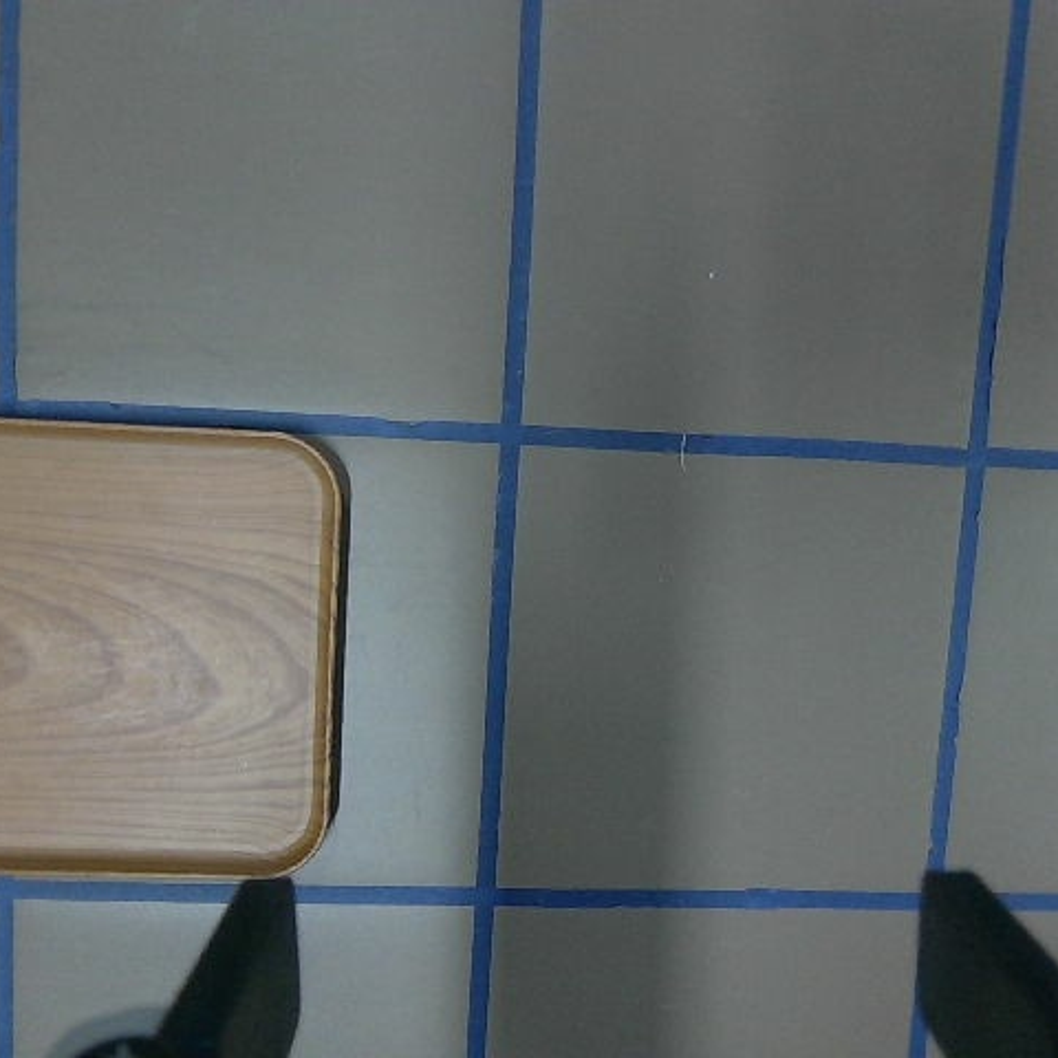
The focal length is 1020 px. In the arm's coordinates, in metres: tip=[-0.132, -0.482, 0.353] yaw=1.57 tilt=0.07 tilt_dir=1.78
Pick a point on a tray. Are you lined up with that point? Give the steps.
Tray: pixel (54, 638)
Going straight down, the gripper lands at: (495, 583)
Offset right in the image ≈ -0.218 m
Offset up in the image ≈ -0.022 m
Image right, in the arm's axes = (cos(yaw), sin(yaw)) = (cos(1.57), sin(1.57)) = (0.001, 1.000)
Image up, in the arm's axes = (-sin(yaw), cos(yaw)) = (-1.000, 0.001)
Move = offset right · image right + offset up · image up = -0.218 · (0.001, 1.000) + (-0.022) · (-1.000, 0.001) = (0.022, -0.218) m
Goal = tip + move = (-0.132, -0.482) + (0.022, -0.218) = (-0.110, -0.700) m
Distance to move = √(0.022² + (-0.218)²) = 0.219 m
Lined up (within 0.02 m)? 0.219 ≥ 0.02, so no
